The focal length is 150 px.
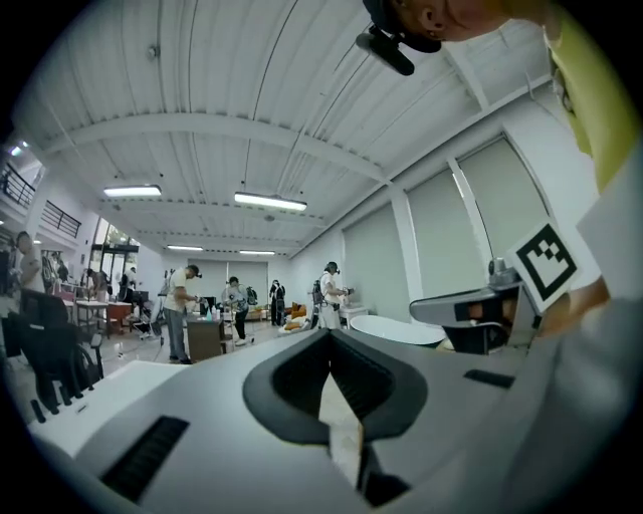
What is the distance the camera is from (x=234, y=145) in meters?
1.51

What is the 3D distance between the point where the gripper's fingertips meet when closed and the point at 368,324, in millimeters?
2369

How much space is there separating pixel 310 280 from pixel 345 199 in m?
2.84

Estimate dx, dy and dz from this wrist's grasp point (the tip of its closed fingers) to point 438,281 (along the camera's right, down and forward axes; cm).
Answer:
(157.8, 30.0, 171.9)

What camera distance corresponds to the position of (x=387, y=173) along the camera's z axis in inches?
82.91

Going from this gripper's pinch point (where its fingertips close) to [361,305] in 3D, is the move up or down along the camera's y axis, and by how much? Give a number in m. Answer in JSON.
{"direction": "down", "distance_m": 0.899}

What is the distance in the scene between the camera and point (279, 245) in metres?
4.94

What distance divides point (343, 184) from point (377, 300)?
2254mm

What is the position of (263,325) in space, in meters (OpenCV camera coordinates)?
(-2.032, 2.298, 4.564)

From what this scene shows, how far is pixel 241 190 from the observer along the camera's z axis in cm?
238.7

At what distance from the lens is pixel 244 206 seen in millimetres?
2898

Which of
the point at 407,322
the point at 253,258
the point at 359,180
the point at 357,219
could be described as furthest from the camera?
the point at 253,258

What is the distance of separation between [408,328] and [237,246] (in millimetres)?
4906

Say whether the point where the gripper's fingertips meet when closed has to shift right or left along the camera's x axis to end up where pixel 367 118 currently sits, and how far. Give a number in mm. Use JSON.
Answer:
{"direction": "right", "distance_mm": 478}

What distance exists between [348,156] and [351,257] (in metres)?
2.14

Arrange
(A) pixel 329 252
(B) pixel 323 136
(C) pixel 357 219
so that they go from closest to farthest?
(B) pixel 323 136 → (C) pixel 357 219 → (A) pixel 329 252

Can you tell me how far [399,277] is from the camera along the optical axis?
93.53 inches

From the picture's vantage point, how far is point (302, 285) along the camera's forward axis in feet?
17.29

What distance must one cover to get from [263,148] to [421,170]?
2.22 m

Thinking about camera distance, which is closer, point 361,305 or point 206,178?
point 206,178

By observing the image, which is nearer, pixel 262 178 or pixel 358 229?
pixel 262 178

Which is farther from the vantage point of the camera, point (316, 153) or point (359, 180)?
point (359, 180)

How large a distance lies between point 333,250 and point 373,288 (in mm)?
1503

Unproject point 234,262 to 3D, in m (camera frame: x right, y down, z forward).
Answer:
(-2.924, 0.196, 4.475)

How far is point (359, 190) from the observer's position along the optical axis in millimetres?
2757

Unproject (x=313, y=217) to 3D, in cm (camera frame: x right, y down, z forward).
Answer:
(-28.3, -98.5, 373.2)

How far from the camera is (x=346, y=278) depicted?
3.55 m
